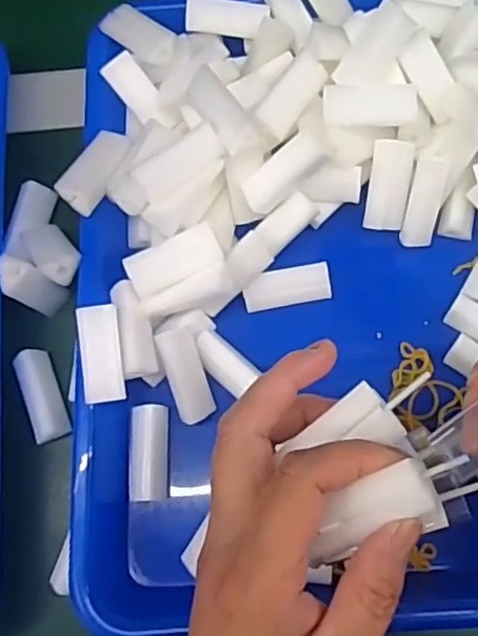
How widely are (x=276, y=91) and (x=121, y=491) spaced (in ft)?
0.69

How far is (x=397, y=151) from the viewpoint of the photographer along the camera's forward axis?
30.9 centimetres

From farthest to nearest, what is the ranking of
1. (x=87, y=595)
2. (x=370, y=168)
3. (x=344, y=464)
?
(x=370, y=168), (x=87, y=595), (x=344, y=464)

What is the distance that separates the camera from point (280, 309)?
33.4 cm

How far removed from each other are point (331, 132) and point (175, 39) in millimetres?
104

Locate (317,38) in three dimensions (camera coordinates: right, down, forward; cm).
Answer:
(4.1, -14.3, 31.3)

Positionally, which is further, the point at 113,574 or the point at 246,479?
the point at 113,574

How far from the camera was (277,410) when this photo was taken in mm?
217

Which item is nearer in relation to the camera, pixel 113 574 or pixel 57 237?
pixel 113 574

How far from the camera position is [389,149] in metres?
0.31

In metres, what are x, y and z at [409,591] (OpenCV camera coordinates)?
(0.080, 0.127, 0.288)

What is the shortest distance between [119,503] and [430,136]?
242 mm

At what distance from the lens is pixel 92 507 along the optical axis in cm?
30.2

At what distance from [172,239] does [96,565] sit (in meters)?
0.15

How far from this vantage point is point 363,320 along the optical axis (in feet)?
1.07

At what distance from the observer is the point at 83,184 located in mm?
318

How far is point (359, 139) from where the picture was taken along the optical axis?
0.31m

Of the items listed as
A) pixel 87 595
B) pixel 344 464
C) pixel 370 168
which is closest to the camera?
pixel 344 464

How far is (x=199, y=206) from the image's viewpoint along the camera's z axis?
1.039 ft

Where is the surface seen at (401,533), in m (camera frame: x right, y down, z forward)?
(0.053, 0.070, 0.201)

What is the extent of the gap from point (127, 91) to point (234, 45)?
0.07 m

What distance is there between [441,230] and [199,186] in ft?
0.42

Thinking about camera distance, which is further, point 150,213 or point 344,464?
point 150,213
